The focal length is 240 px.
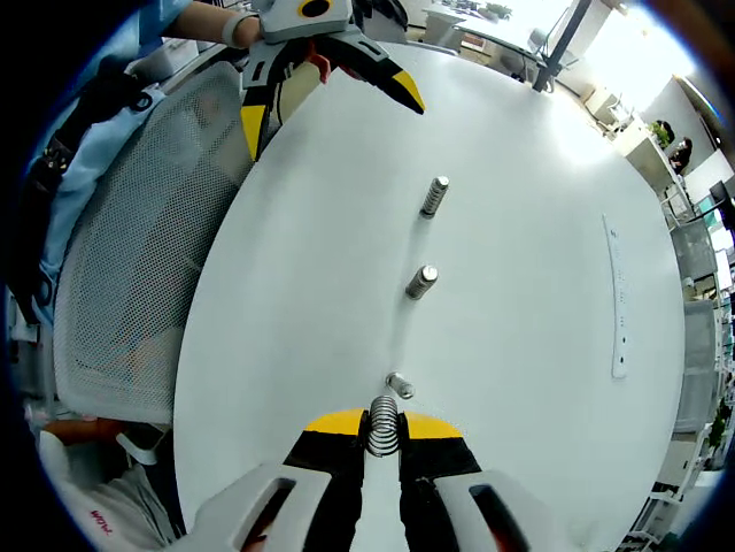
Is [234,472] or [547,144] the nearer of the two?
[234,472]

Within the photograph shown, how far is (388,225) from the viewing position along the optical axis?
244 millimetres

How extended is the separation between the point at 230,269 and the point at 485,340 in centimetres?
27.1

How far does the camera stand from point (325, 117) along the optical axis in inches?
11.07

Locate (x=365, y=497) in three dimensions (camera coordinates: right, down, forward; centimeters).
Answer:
(-1.3, 20.0, 17.9)

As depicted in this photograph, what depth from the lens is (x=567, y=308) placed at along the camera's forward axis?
24.1cm

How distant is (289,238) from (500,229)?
23.6 centimetres

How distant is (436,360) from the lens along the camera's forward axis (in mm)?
217

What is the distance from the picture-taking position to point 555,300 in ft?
0.793

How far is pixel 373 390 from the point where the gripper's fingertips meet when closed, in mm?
85

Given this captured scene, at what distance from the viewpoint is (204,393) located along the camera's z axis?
188 millimetres

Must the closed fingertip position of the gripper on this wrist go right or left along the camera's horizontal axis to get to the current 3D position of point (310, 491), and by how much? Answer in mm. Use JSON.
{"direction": "left", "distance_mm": 21}

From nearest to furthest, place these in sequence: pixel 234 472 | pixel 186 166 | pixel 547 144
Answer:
pixel 234 472, pixel 186 166, pixel 547 144

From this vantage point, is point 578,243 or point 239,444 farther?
point 578,243

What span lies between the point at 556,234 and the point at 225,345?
1.389 feet

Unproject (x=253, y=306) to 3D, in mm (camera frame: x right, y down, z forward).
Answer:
(-121, 12, 214)

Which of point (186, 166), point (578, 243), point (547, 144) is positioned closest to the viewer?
point (186, 166)

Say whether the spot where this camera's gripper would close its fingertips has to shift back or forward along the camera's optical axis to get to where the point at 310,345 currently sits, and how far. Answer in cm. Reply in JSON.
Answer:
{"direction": "forward", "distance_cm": 8.5}

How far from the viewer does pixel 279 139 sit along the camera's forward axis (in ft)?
0.872

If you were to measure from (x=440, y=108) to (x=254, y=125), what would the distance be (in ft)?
1.037

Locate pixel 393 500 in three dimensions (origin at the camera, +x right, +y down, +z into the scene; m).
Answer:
(0.015, 0.206, 0.180)

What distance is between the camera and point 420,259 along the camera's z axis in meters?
0.238

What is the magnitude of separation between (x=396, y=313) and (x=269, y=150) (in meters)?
0.268

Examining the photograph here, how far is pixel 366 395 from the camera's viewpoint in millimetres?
205

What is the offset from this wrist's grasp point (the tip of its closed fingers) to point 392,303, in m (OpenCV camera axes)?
(0.009, -0.054, 0.100)

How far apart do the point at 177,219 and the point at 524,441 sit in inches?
18.70

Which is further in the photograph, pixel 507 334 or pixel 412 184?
pixel 412 184
